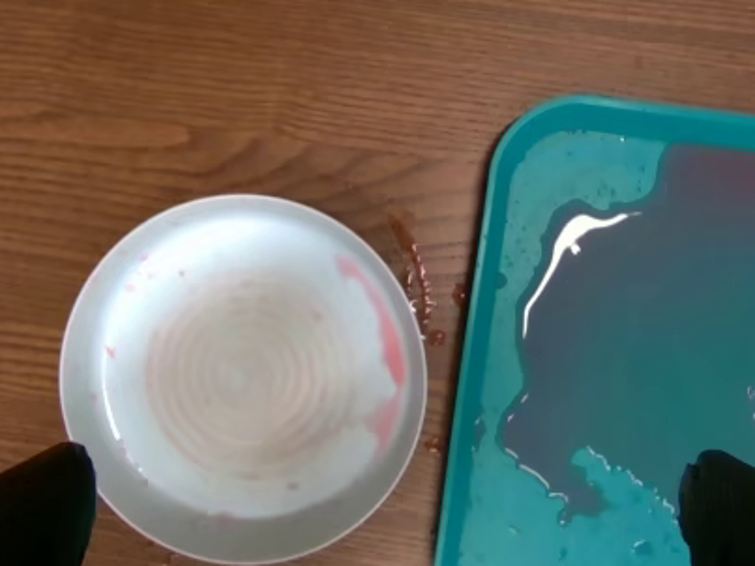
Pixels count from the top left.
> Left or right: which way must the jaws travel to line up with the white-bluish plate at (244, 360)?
Left
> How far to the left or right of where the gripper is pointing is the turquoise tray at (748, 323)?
7.5 in to the right
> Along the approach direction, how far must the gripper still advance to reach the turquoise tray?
8.1 in
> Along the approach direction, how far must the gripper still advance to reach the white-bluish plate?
7.8 in
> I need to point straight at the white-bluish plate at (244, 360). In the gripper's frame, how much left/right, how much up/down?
3.1 in to the left, then 4.6 in down
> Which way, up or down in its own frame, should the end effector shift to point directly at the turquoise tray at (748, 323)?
Down
